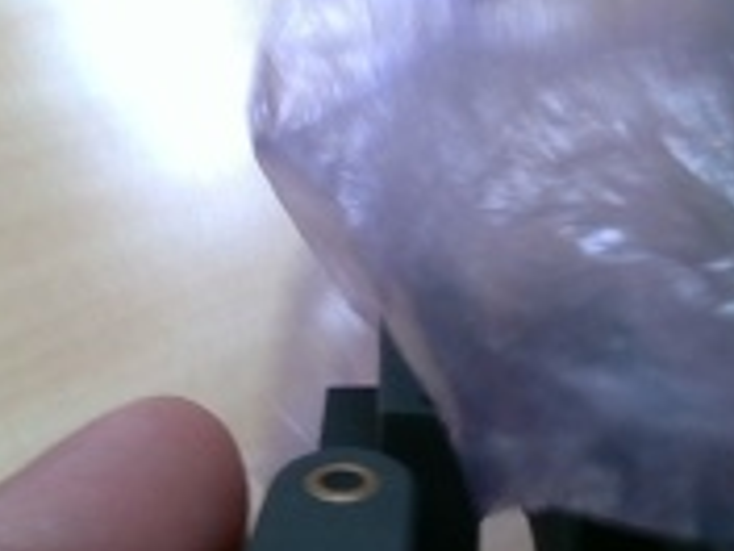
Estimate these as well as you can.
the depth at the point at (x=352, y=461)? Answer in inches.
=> 3.0 inches
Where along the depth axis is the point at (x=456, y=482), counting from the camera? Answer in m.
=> 0.078 metres
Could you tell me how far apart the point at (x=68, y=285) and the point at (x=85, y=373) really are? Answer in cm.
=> 2.9 centimetres
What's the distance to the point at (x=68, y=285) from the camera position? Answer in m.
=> 0.222 metres
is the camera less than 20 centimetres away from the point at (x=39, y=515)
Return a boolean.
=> True
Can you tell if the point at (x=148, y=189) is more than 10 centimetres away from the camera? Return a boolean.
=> True
